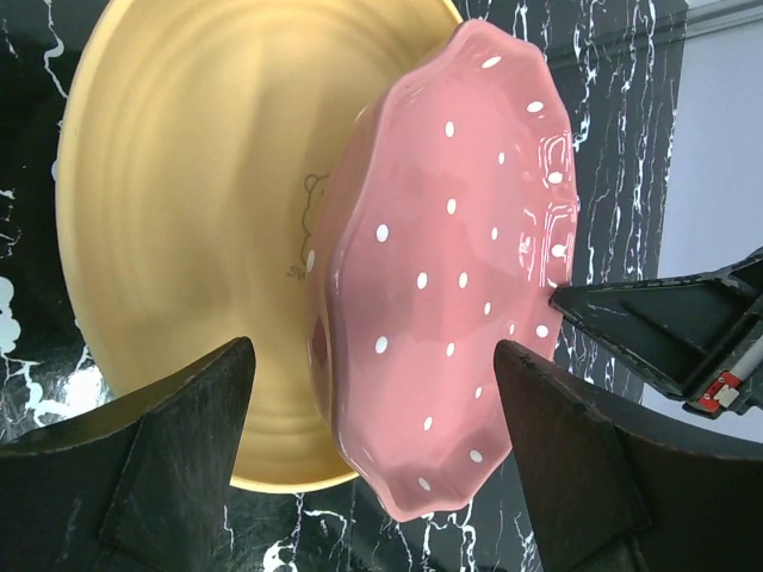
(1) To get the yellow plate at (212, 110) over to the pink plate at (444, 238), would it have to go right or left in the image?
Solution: Right.
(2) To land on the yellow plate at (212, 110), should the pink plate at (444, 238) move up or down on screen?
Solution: Up.
